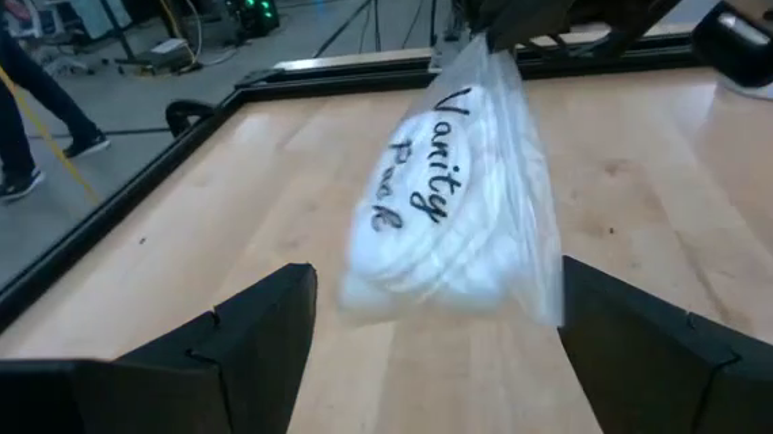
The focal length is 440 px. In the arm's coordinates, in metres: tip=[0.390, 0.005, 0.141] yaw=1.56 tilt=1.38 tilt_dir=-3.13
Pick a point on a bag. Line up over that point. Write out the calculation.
Bag: pixel (454, 204)
Going straight down, the gripper lands at: (432, 270)
Offset right in the picture ≈ 0.008 m
Offset up in the picture ≈ 0.010 m
Picture right, in the arm's axes = (cos(yaw), sin(yaw)) = (cos(1.56), sin(1.56)) = (0.011, 1.000)
Picture up, in the arm's axes = (-sin(yaw), cos(yaw)) = (-1.000, 0.011)
Move = offset right · picture right + offset up · picture up = 0.008 · (0.011, 1.000) + 0.010 · (-1.000, 0.011) = (-0.010, 0.008) m
New position = tip + move = (0.390, 0.005) + (-0.010, 0.008) = (0.380, 0.013) m
Distance to move = √((-0.010)² + 0.008²) = 0.013 m
Lined up before moving (within 0.02 m)? 0.013 < 0.02, so yes
